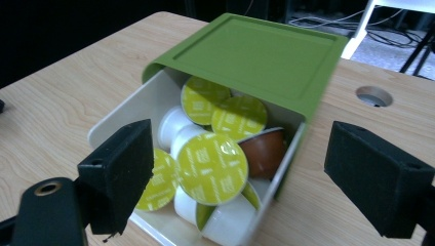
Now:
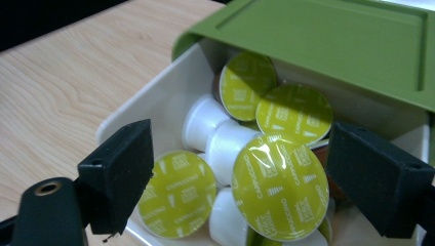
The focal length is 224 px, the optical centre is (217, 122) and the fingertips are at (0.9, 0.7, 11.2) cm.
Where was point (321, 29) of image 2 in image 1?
[253, 55]
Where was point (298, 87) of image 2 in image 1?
[244, 97]
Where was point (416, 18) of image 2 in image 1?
[330, 41]
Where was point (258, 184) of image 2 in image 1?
[194, 167]
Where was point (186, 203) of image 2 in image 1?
[154, 186]
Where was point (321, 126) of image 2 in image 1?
[257, 127]
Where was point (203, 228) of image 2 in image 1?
[169, 204]
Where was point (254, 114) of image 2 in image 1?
[211, 119]
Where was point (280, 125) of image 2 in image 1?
[228, 127]
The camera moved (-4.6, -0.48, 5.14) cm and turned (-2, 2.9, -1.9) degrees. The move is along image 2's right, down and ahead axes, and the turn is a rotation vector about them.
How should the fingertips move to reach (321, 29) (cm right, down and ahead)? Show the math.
Same point in image 1: (253, 55)
Lens distortion: small
Corrected for the turn = (253, 55) rotated by (2, -2.9, 1.9) degrees = (244, 48)
Shift in x = 244 − 321 = -77 px
Pixels from centre = 244 − 217 = 27 px
Depth = (focal length × move right − pixels from centre × move ahead) / shift = (224 × (-4.6) − 27 × 5.14) / (-77) = (-1030.4 − 138.78) / (-77) = -1169.18 / (-77) = 15.2 cm
Right of the camera ≈ 7.2 cm
Down from the camera ≈ -6.4 cm
Offset = (right, down, depth) − fingertips = (7.2, -6.4, 15.2) − (0.9, 0.7, 11.2) = (6.3, -7.1, 4.0) cm
If I closed now, would that point be between the fingertips? no
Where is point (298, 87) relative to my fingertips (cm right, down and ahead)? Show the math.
Same point in image 1: (244, 97)
Lens distortion: small
Corrected for the turn = (244, 97) rotated by (2, -2.9, 1.9) degrees = (234, 90)
Shift in x = 234 − 298 = -64 px
Pixels from centre = 234 − 217 = 17 px
Depth = (focal length × move right − pixels from centre × move ahead) / shift = (224 × (-4.6) − 17 × 5.14) / (-64) = (-1030.4 − 87.38) / (-64) = -1117.78 / (-64) = 17.5 cm
Right of the camera = (x − centre x) × depth / focal length = (298 − 217) × 17.5 / 224 = 6.3 cm
Down from the camera = (y − centre y) × depth / focal length = (87 − 122) × 17.5 / 224 = -2.7 cm
Offset = (right, down, depth) − fingertips = (6.3, -2.7, 17.5) − (0.9, 0.7, 11.2) = (5.4, -3.4, 6.3) cm
If I closed now, would that point be between the fingertips? no
